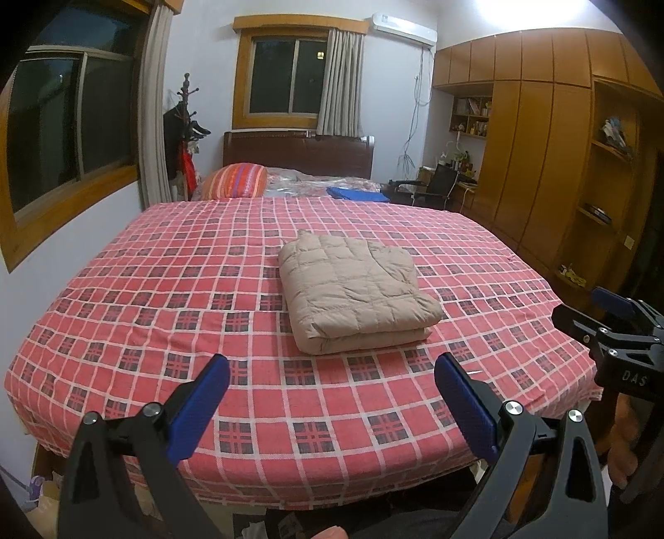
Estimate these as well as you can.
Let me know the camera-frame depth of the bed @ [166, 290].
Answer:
approximately 1.5 ft
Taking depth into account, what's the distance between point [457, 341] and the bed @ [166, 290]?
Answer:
approximately 1.9 ft
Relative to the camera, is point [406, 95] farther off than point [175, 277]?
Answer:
yes
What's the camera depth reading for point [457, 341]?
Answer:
approximately 1.4 ft
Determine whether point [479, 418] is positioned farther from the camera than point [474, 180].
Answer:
no
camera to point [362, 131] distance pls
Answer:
approximately 8.8 ft
